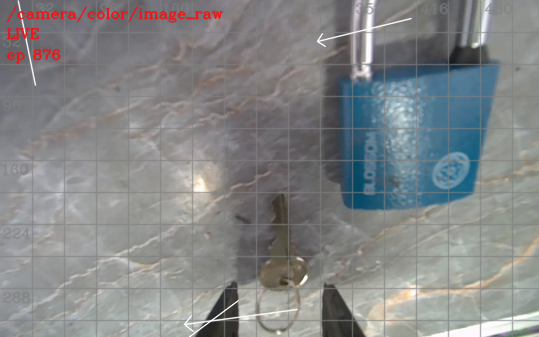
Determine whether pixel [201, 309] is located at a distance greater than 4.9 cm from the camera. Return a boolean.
True
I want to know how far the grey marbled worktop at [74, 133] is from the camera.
Approx. 8.0 cm
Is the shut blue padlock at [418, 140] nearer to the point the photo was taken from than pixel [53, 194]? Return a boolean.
True
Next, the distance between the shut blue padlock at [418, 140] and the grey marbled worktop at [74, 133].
Approx. 10.0 cm
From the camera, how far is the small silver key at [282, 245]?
Approx. 9.4 cm
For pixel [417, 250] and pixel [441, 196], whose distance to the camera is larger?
Pixel [417, 250]
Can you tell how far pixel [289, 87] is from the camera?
Approx. 7.1 cm
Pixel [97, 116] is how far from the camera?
Approx. 7.8 cm
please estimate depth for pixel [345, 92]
Approx. 6.0 cm
